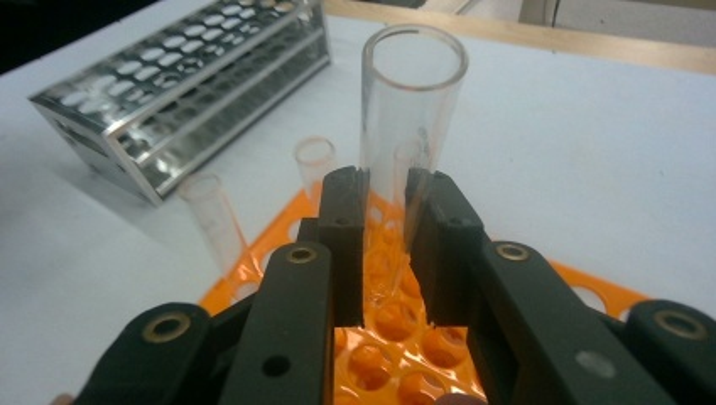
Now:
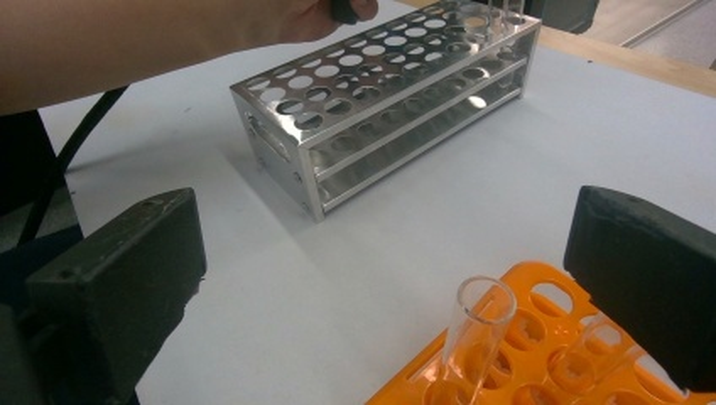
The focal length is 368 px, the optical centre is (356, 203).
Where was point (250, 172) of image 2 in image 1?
[85, 181]
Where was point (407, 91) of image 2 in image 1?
[211, 70]
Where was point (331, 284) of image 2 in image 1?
[176, 254]
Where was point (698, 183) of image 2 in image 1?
[462, 102]
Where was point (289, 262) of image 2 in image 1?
[133, 247]
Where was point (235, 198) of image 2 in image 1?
[71, 207]
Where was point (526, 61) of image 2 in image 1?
[322, 31]
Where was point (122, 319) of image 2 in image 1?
on the gripper
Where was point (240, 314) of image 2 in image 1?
[89, 305]
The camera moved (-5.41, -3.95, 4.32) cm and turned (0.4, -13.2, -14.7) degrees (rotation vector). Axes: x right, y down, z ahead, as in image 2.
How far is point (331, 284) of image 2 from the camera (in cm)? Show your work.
In image 1: (176, 254)
Lens distortion: small
With the camera's turn undone = (176, 254) rotated by (-0.4, 13.2, 14.7) degrees = (265, 219)
Shift in x = 265 - 331 = -66 px
Pixels from centre = 265 - 356 = -91 px
Depth = (focal length × move right - pixels from centre × move ahead) / shift = (368 × (-5.41) - (-91) × 4.32) / (-66) = (-1990.88 - (-393.12)) / (-66) = -1597.76 / (-66) = 24.2 cm
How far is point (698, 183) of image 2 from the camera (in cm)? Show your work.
In image 1: (462, 102)
Lens distortion: small
With the camera's turn undone = (462, 102) rotated by (-0.4, 13.2, 14.7) degrees = (587, 139)
Shift in x = 587 - 698 = -111 px
Pixels from centre = 587 - 356 = 231 px
Depth = (focal length × move right - pixels from centre × move ahead) / shift = (368 × (-5.41) - 231 × 4.32) / (-111) = (-1990.88 - 997.92) / (-111) = -2988.8 / (-111) = 26.9 cm
